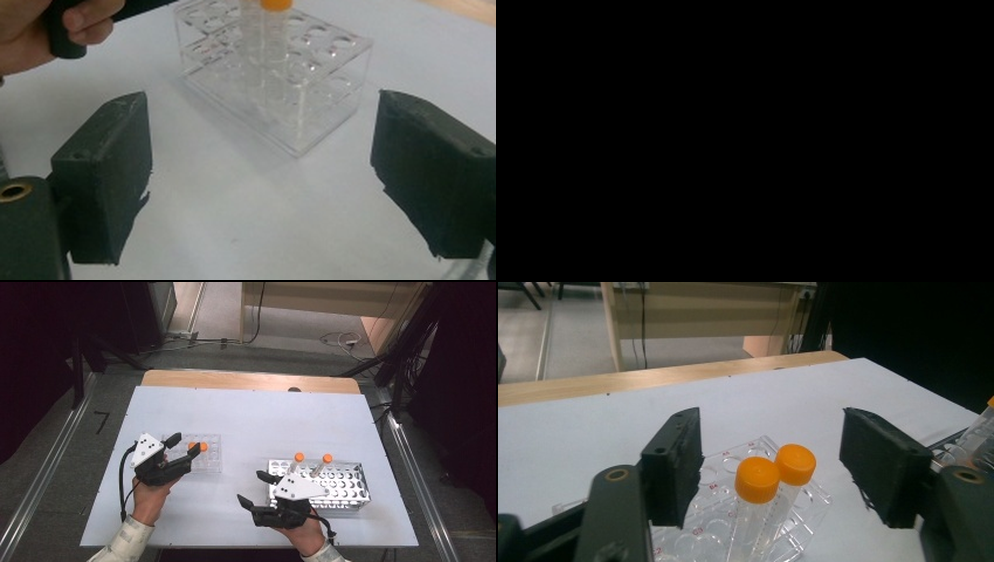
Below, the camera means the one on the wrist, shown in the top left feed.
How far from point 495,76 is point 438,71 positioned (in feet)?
0.169

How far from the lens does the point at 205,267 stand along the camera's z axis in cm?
22.5

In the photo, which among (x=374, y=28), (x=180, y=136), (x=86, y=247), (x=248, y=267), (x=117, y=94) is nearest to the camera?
(x=86, y=247)

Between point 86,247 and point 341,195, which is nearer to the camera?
point 86,247

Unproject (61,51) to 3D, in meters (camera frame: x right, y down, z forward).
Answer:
(-0.128, -0.061, 0.236)

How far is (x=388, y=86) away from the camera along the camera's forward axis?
341mm

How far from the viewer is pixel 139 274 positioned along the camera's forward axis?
22.3cm

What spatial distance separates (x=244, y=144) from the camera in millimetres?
295

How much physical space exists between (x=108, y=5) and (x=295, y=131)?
163 mm

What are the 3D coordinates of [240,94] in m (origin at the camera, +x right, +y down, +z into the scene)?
(-0.007, -0.040, 0.306)

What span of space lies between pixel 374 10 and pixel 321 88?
226mm

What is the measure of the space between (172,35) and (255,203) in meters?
0.254

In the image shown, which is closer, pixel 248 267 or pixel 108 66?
pixel 248 267

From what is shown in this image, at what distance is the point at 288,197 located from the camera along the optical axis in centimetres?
26.0

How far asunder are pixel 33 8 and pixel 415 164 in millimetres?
219

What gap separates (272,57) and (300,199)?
103mm

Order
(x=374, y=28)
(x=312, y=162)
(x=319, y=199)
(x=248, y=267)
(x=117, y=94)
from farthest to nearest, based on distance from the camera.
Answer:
1. (x=374, y=28)
2. (x=117, y=94)
3. (x=312, y=162)
4. (x=319, y=199)
5. (x=248, y=267)

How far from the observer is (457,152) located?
0.074 m

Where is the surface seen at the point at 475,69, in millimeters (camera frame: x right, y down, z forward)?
(226, -70, 356)

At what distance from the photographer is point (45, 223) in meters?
0.059

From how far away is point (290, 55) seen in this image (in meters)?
0.259

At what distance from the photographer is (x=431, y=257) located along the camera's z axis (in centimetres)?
22.7
